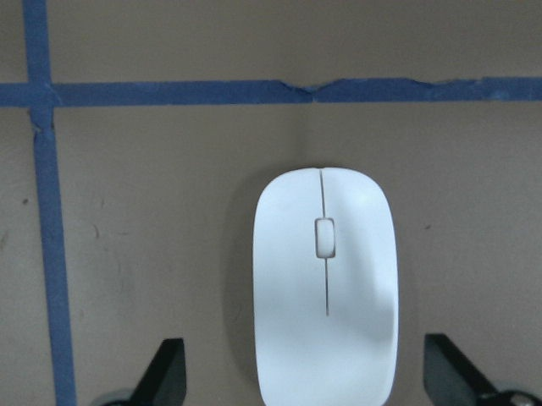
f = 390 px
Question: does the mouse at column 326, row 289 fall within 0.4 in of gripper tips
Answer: Nope.

